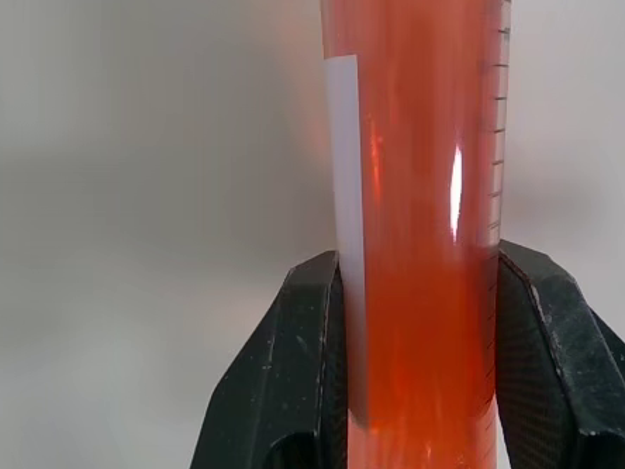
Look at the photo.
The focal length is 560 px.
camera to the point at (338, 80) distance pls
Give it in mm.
Approx. 77 millimeters.
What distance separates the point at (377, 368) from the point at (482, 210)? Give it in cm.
Approx. 2.9 centimeters.
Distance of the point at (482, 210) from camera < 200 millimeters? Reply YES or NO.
YES.
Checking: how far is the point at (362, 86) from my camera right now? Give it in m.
Approx. 0.074 meters.
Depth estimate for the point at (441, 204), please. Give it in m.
Approx. 0.075 meters.
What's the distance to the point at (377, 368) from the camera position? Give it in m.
Approx. 0.085 meters.
